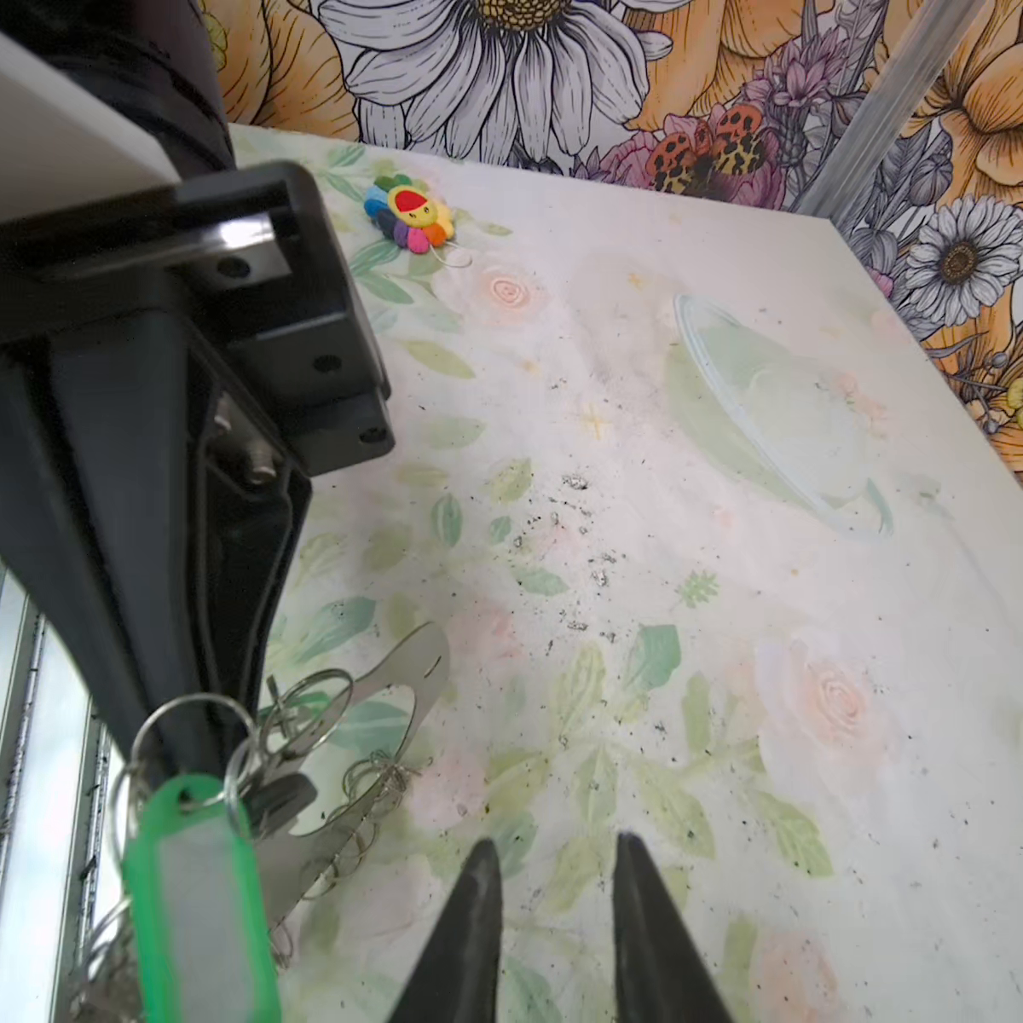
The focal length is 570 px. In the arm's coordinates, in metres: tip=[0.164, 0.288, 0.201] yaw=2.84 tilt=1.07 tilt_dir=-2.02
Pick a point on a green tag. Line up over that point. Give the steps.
Green tag: at (211, 964)
Going straight down, the gripper lands at: (443, 913)
Offset right in the picture ≈ -0.051 m
Offset up in the picture ≈ -0.014 m
Picture right, in the arm's axes = (cos(yaw), sin(yaw)) = (cos(2.84), sin(2.84)) = (-0.955, 0.297)
Picture up, in the arm's axes = (-sin(yaw), cos(yaw)) = (-0.297, -0.955)
Move = offset right × picture right + offset up × picture up = -0.051 × (-0.955, 0.297) + (-0.014) × (-0.297, -0.955) = (0.053, -0.002) m
New position = tip + move = (0.164, 0.288) + (0.053, -0.002) = (0.217, 0.286) m
Length of the move = √(0.053² + (-0.002)²) = 0.053 m
Lined up before the move (within 0.02 m)? 0.053 ≥ 0.02, so no
